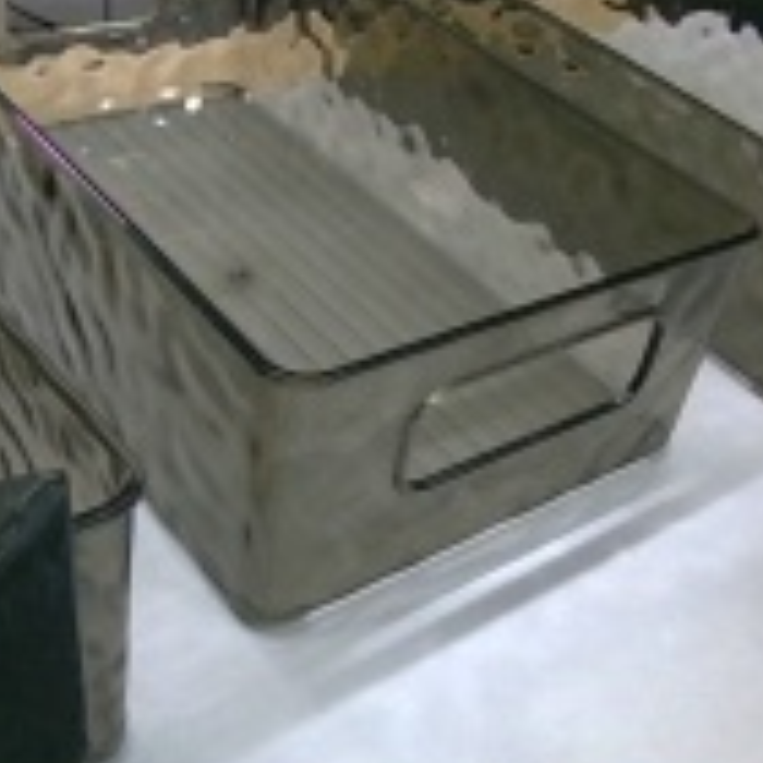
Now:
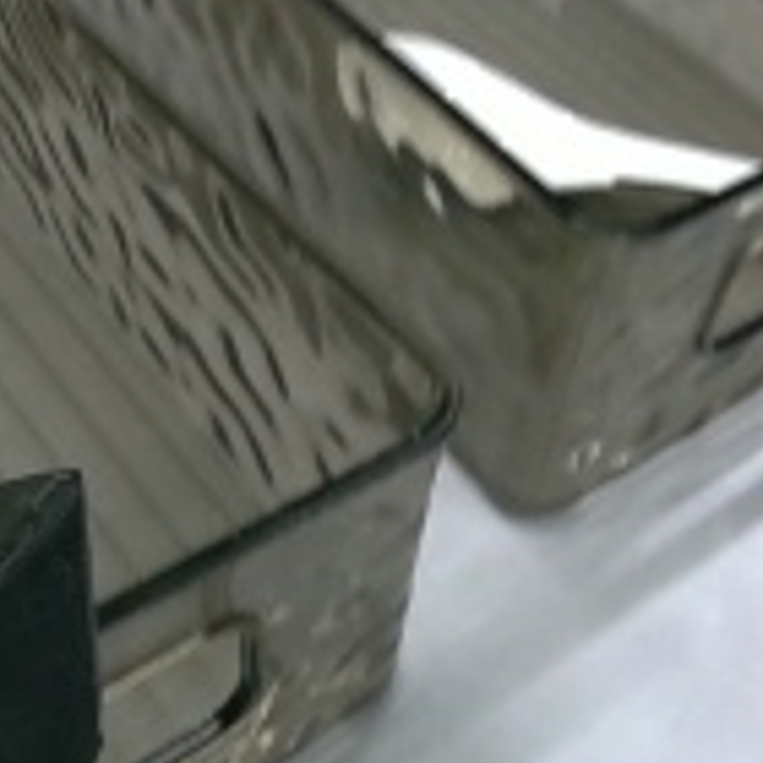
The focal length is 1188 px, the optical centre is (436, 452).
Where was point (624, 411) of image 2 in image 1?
[336, 537]
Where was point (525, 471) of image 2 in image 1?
[257, 584]
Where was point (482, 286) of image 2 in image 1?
[213, 424]
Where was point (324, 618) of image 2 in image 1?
hidden
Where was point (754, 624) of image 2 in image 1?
[442, 715]
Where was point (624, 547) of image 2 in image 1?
[340, 652]
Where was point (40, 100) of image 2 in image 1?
out of view
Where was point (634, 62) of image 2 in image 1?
[414, 275]
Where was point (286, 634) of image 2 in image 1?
hidden
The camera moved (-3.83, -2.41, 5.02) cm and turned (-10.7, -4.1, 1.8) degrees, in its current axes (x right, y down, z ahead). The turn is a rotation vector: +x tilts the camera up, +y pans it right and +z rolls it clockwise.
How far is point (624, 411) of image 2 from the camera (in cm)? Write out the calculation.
Match in image 1: (336, 537)
Lens distortion: small
With the camera's turn undone = (336, 537) rotated by (10.7, 4.1, -1.8) degrees = (420, 316)
Disparity in x = 420 − 624 = -204 px
Pixels from centre = 420 − 436 = -16 px
Depth = (focal length × move right − pixels from centre × move ahead) ÷ disparity = (1188 × (-3.83) − (-16) × 5.02) ÷ (-204) = (-4550.04 − (-80.32)) ÷ (-204) = -4469.72 ÷ (-204) = 21.9 cm
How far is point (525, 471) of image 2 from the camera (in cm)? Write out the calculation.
Match in image 1: (257, 584)
Lens distortion: small
With the camera's turn undone = (257, 584) rotated by (10.7, 4.1, -1.8) degrees = (345, 365)
Disparity in x = 345 − 525 = -180 px
Pixels from centre = 345 − 436 = -91 px
Depth = (focal length × move right − pixels from centre × move ahead) ÷ disparity = (1188 × (-3.83) − (-91) × 5.02) ÷ (-180) = (-4550.04 − (-456.82)) ÷ (-180) = -4093.22 ÷ (-180) = 22.7 cm
